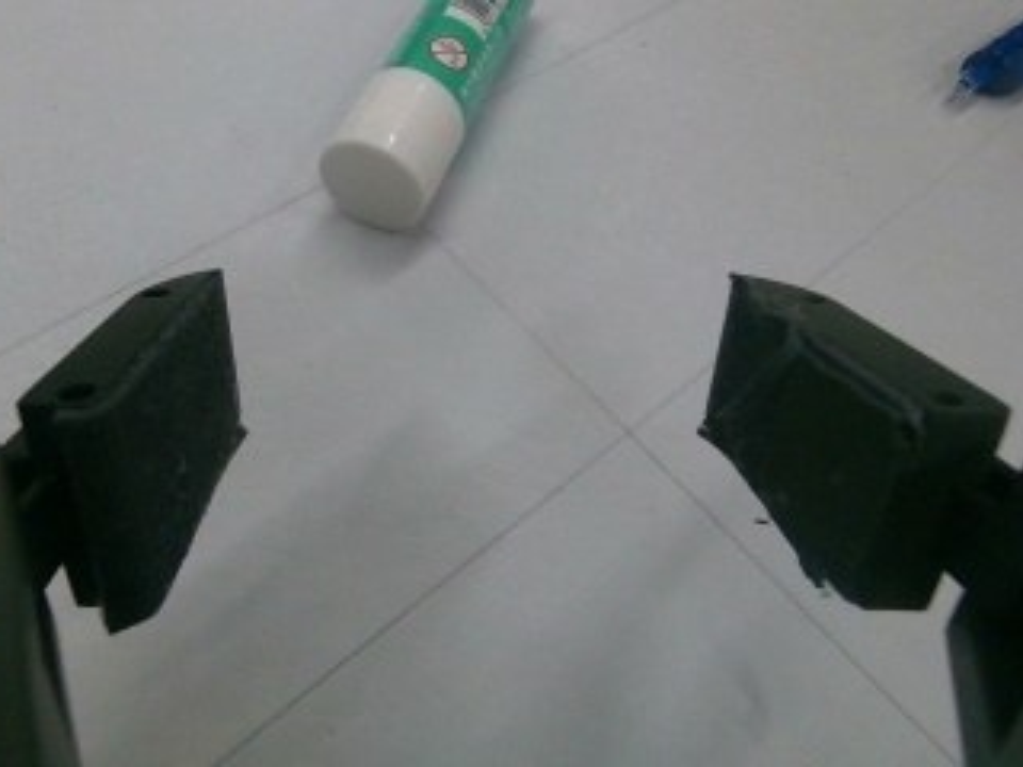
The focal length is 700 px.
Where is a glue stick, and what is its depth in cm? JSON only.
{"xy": [429, 87], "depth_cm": 15.3}
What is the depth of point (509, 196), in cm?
17.0
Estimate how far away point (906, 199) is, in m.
0.175
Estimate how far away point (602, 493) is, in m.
0.135
